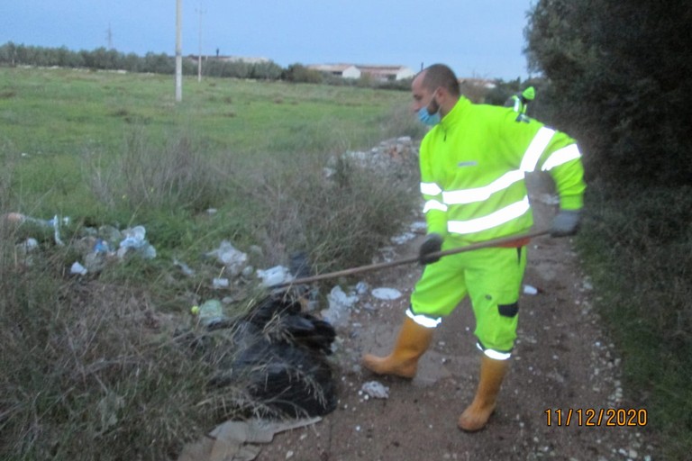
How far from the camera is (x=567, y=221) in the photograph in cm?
332

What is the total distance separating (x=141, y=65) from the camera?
51.9 m

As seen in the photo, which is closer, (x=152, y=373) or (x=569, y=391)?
(x=152, y=373)

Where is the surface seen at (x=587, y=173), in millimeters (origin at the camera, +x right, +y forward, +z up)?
(2909, 8430, 688)

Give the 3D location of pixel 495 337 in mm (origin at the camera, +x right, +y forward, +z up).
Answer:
(738, 3469, -528)

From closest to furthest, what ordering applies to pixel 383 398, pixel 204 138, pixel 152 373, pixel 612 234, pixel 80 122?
pixel 152 373 < pixel 383 398 < pixel 612 234 < pixel 204 138 < pixel 80 122

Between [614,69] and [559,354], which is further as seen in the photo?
[614,69]

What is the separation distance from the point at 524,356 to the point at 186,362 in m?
2.21

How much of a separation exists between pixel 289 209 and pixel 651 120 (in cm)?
354

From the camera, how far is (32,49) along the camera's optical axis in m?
44.5

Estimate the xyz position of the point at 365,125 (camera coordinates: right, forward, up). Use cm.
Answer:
(52, 1892, 283)

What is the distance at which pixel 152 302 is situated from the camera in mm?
4098

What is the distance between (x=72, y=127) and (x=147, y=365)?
12160 millimetres

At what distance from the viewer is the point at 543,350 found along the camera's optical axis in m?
4.54

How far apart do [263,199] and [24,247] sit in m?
3.00

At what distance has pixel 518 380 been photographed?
4.11m

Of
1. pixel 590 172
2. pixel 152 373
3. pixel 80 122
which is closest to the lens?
pixel 152 373

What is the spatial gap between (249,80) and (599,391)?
49833 millimetres

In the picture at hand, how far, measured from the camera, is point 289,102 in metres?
30.0

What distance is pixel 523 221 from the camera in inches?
138

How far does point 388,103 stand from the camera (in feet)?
106

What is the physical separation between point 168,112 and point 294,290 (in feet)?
48.9

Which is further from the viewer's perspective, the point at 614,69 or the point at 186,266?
the point at 614,69
